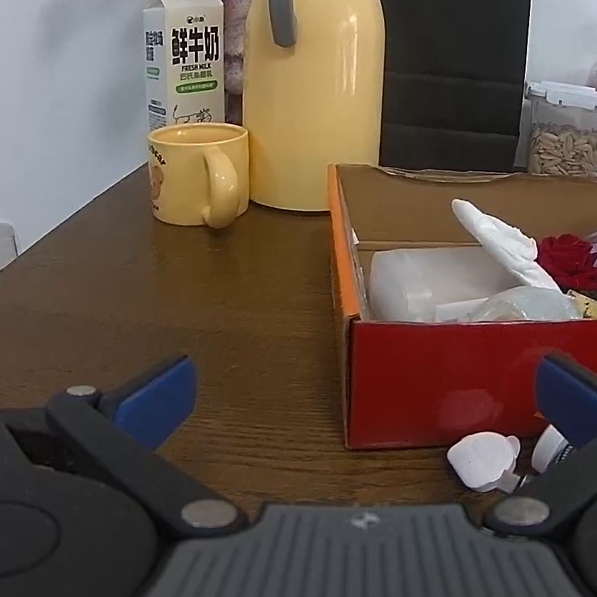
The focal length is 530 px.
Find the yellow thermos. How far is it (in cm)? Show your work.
Location: (314, 71)
Opposite edges: (245, 44), (384, 49)
Apparent span = √((384 − 245)² + (49 − 44)²) = 139 px
True span ≈ 13.2 cm
Depth = focal length × true span / apparent span = 530 × 13.2 / 139 = 50.3 cm
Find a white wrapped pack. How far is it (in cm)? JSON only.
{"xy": [503, 243], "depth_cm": 28.9}
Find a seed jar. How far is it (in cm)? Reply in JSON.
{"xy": [568, 136], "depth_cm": 59.3}
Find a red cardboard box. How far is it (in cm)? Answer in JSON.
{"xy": [514, 371], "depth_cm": 21.3}
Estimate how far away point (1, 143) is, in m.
0.757
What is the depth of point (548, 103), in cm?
58.2
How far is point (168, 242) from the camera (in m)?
0.426
